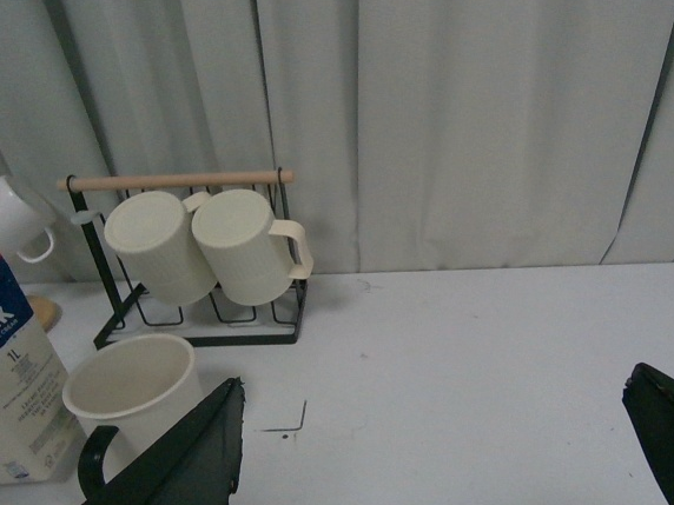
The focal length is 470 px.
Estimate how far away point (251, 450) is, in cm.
40.1
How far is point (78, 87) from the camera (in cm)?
49.7
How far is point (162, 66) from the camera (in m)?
0.47
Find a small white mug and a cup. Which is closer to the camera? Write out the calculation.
Small white mug: at (25, 219), depth ≈ 48.9 cm
Cup: at (239, 234), depth ≈ 42.4 cm
Compare the depths: 42.4 < 48.9
Closer to the camera: cup
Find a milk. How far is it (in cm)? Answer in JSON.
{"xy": [38, 427], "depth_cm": 33.9}
